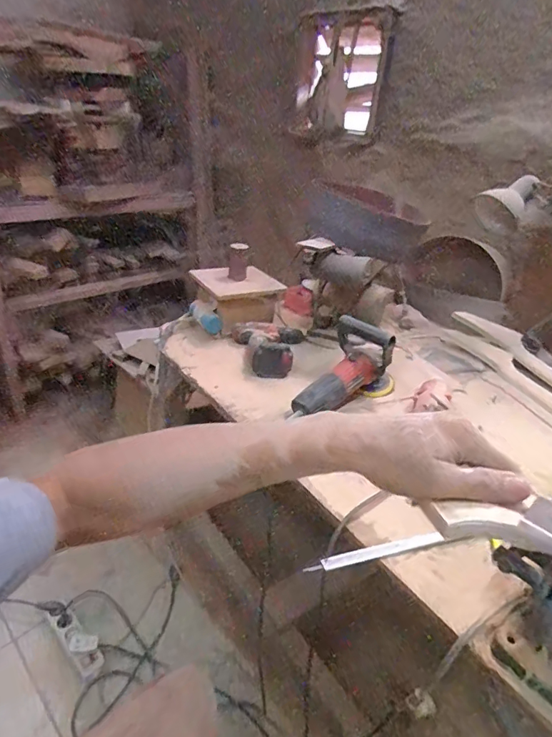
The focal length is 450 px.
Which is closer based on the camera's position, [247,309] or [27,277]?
[247,309]

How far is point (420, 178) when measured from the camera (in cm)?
146.6

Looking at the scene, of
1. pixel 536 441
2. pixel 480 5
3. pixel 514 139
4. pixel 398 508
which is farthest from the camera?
pixel 514 139

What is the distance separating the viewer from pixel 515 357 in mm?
1115

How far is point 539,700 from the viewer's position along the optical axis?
0.474 metres

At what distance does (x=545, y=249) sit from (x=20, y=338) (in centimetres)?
178.9

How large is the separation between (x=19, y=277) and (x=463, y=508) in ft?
5.497

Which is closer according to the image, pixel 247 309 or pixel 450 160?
pixel 247 309

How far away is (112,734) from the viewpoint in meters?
0.568

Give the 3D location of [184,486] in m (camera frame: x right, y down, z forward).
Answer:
(-0.072, 0.092, 0.357)

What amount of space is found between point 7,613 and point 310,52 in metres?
2.004

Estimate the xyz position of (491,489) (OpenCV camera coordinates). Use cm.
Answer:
(15.1, 8.4, 32.0)

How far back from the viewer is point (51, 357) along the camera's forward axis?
181.1 centimetres

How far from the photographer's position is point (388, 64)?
1.355 m

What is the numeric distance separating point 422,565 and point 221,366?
0.589 m

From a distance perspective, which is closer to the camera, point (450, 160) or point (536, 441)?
point (536, 441)

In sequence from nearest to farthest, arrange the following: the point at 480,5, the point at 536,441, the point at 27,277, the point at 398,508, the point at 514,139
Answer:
the point at 398,508, the point at 536,441, the point at 480,5, the point at 514,139, the point at 27,277

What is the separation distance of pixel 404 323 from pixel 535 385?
15.16 inches

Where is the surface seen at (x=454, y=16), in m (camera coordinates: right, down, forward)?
(0.479, -0.947, 1.164)

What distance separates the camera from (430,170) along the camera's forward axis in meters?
1.436

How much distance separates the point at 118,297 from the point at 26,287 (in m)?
0.388

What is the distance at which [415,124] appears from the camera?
1394 mm

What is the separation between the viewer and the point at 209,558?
129.2 centimetres
